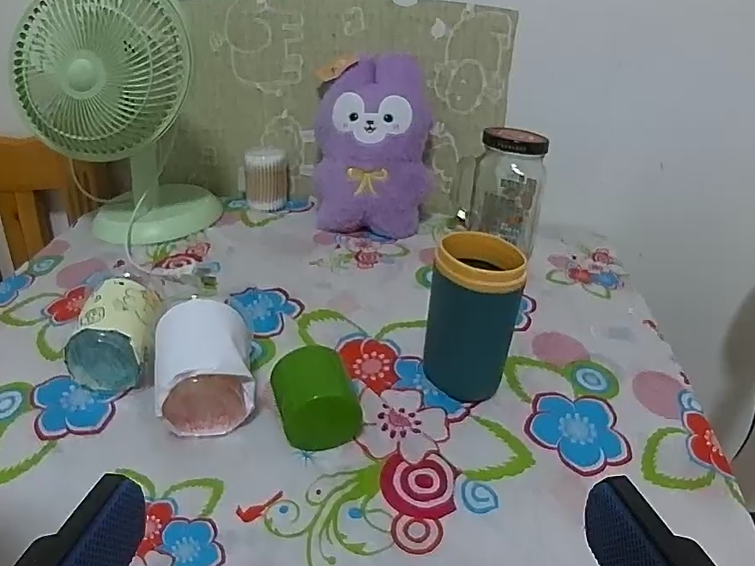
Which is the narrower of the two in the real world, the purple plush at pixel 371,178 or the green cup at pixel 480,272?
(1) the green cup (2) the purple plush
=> (1)
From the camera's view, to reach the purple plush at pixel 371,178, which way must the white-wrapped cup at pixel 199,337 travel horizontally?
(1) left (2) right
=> (2)
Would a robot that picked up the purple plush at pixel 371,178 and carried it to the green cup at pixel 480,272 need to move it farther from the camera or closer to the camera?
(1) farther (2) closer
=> (2)
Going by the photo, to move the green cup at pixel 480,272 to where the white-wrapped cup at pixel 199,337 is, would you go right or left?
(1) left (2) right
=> (1)
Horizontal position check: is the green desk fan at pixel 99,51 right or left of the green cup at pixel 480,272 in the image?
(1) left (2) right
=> (1)
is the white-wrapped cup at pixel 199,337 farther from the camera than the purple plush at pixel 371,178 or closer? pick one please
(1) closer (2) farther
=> (1)
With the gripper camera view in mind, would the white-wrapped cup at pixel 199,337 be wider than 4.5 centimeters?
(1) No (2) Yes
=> (2)
